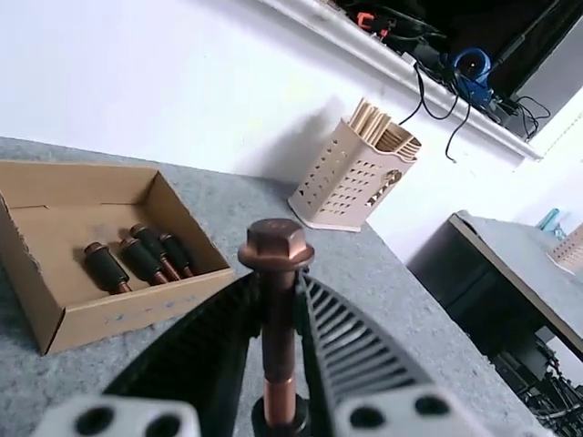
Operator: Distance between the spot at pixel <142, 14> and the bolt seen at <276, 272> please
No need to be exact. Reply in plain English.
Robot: About 0.40m, straight-line.
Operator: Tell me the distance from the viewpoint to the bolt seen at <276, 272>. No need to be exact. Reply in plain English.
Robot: Roughly 0.12m from the viewpoint.
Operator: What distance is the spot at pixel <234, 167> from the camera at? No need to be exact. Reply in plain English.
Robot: The camera is 0.62m from the spot at pixel <234, 167>.
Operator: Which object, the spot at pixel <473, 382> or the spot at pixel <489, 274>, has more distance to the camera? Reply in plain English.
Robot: I think the spot at pixel <489, 274>.
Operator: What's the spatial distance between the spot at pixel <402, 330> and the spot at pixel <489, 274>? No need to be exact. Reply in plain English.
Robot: Roughly 0.78m in a straight line.
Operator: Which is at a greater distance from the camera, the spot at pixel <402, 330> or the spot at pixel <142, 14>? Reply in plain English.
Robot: The spot at pixel <402, 330>, it's more distant.
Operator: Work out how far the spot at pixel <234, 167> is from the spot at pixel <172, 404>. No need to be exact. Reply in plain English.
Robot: About 0.56m.
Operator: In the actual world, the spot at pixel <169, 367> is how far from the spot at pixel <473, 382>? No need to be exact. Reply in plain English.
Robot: Just about 0.55m.
